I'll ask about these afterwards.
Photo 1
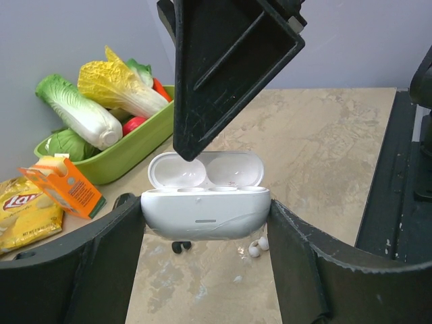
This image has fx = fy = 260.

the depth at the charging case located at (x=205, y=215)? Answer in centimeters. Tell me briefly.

Depth: 12.8 cm.

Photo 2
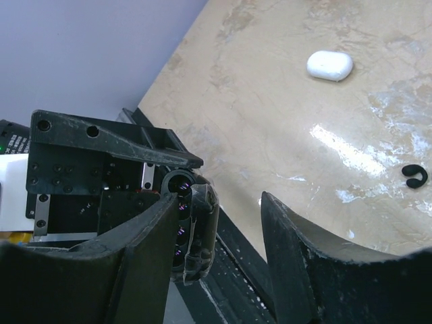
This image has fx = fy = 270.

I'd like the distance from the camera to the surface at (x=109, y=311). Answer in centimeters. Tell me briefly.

6.6 cm from the camera.

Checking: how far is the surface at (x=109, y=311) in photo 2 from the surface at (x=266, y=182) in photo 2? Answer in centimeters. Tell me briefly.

Around 35.6 cm, point to point.

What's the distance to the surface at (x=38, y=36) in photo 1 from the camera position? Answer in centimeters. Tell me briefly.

Close to 60.8 cm.

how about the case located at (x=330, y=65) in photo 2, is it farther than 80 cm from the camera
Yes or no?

no

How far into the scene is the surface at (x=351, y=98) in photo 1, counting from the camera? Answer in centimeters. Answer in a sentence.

I'd estimate 57.1 cm.

